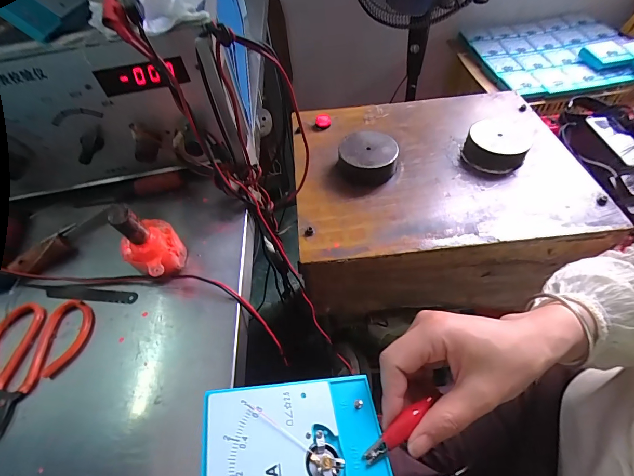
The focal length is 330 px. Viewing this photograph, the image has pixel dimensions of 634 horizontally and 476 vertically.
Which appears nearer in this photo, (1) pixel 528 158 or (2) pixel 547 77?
(1) pixel 528 158

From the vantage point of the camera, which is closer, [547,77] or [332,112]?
[332,112]

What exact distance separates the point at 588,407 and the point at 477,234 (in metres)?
0.218

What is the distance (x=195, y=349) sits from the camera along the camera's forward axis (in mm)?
396

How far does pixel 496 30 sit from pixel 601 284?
4.199ft

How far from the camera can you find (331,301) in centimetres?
53.9

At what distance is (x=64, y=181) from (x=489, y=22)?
1386mm

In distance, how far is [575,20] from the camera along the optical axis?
119.4cm

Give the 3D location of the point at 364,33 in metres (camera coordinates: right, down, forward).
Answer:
(0.140, -0.610, 0.996)

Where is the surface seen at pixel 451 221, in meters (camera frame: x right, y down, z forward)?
(0.191, -0.023, 0.474)

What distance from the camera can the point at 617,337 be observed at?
27.0 centimetres

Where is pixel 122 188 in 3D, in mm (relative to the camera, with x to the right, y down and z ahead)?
(-229, -59, 393)

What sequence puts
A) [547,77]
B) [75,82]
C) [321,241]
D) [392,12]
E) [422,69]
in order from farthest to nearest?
1. [422,69]
2. [547,77]
3. [392,12]
4. [321,241]
5. [75,82]

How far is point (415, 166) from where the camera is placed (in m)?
0.547

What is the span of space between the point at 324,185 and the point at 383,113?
0.723 feet

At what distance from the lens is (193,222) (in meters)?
0.433

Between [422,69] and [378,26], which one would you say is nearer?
[378,26]

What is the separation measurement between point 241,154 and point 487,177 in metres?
0.388

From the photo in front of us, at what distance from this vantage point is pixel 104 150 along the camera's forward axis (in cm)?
36.4

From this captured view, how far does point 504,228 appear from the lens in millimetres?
456

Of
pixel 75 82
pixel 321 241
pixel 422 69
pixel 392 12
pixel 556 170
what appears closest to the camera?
pixel 75 82

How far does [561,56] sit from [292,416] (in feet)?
4.595

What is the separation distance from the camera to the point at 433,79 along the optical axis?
50.26 inches
